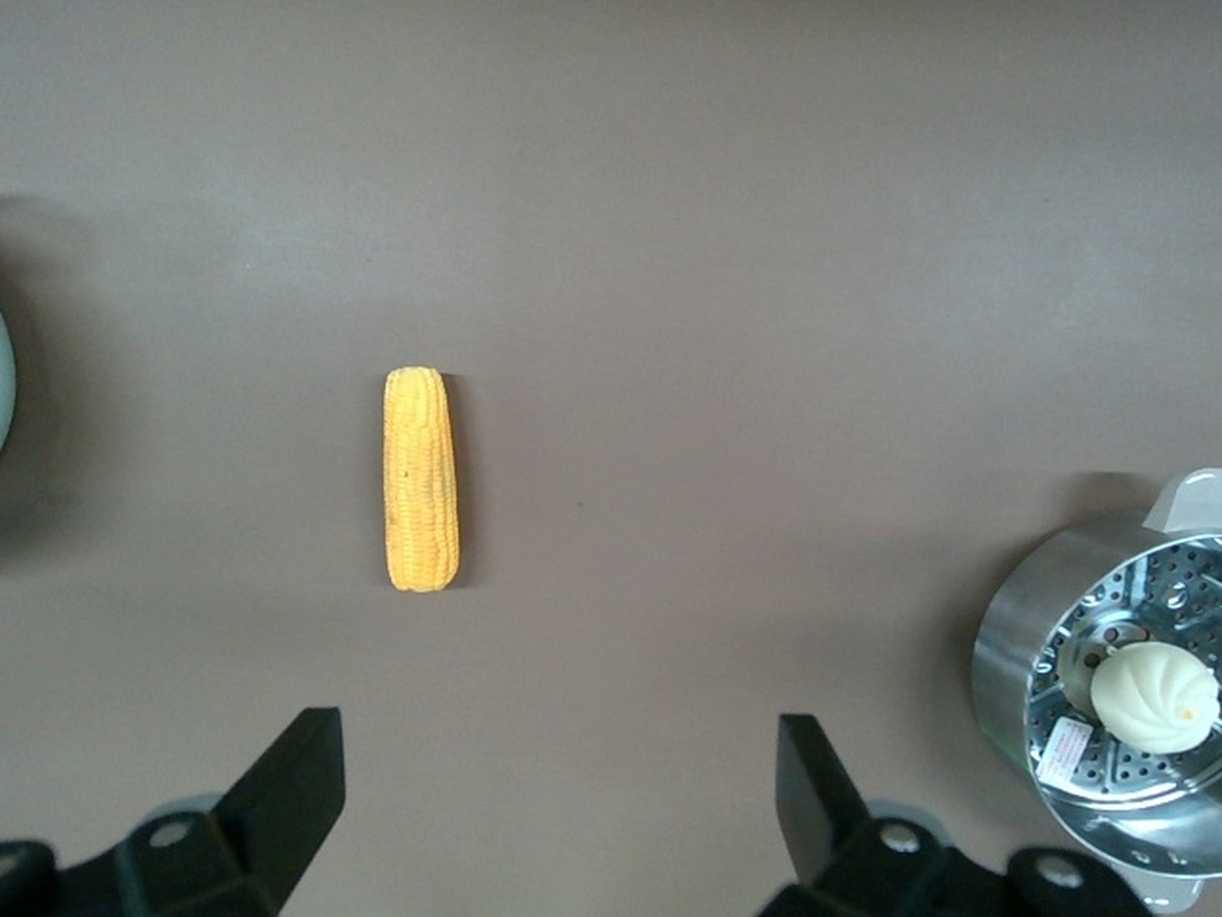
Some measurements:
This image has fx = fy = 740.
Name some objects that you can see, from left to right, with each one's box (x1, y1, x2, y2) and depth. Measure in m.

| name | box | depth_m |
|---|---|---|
| light blue bowl | [0, 317, 17, 445] | 0.513 |
| yellow corn cob | [384, 367, 460, 592] | 0.494 |
| metal steamer pot | [972, 470, 1222, 913] | 0.545 |

